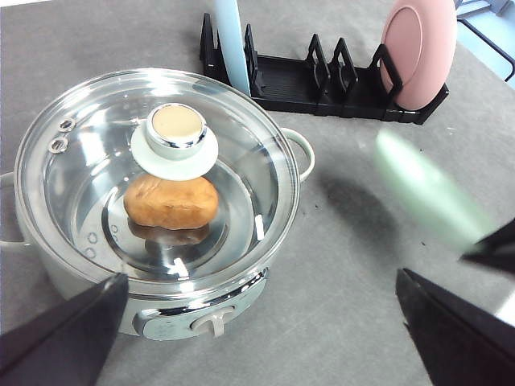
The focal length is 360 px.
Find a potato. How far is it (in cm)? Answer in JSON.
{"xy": [174, 205], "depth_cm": 36.1}
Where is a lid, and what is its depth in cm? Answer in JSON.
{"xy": [79, 161], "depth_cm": 35.9}
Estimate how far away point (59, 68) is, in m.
0.542
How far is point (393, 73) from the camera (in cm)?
61.7
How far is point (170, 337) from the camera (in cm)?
32.7
